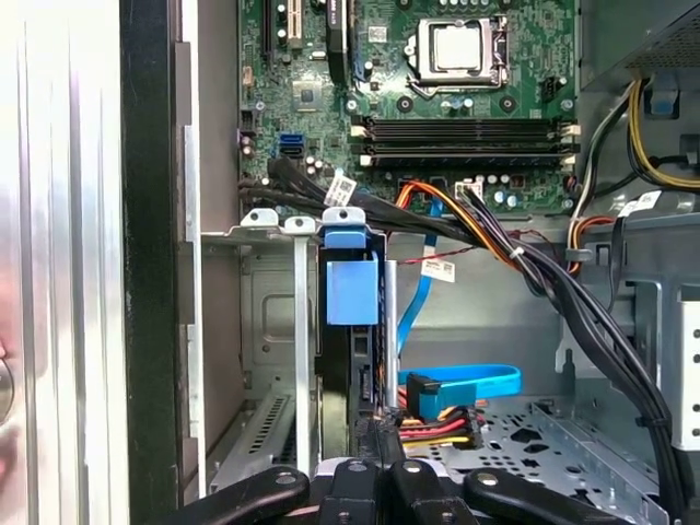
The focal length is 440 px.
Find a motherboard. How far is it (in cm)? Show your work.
Location: (448, 93)
Edge pixels: (242, 107), (574, 107)
Apparent span = 574 − 242 = 332 px
Real span ≈ 24.0 cm
Depth = focal length × real span ÷ apparent span = 440 × 24.0 ÷ 332 = 31.8 cm
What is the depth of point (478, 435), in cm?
18.5
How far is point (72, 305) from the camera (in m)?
0.34
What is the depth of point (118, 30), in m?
0.16
